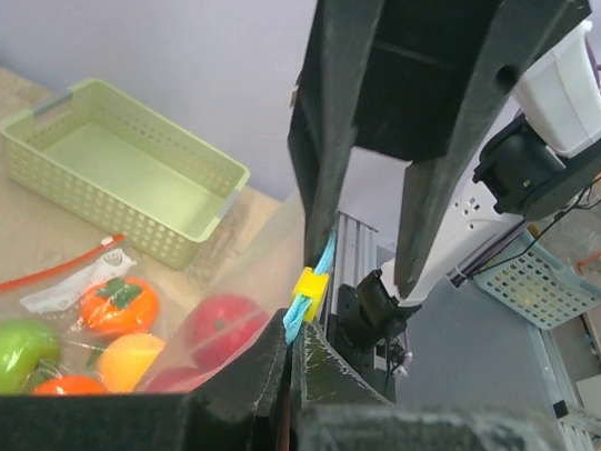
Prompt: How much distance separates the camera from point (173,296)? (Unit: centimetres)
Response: 60.9 centimetres

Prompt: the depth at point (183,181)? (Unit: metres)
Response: 0.772 metres

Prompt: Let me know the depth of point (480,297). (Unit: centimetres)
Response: 96.3 centimetres

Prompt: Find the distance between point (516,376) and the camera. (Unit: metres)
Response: 0.833 metres

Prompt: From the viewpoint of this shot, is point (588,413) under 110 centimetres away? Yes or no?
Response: Yes

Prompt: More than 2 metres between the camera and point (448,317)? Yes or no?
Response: No

